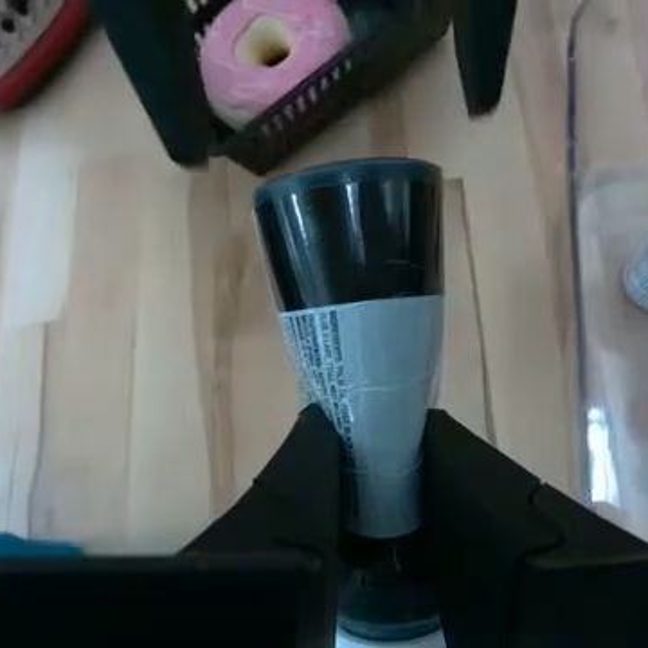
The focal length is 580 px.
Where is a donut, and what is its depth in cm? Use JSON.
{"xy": [274, 38], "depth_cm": 30.3}
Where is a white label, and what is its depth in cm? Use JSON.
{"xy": [362, 344], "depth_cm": 8.9}
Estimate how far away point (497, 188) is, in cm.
27.9
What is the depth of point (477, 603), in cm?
7.0
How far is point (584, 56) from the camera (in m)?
0.286
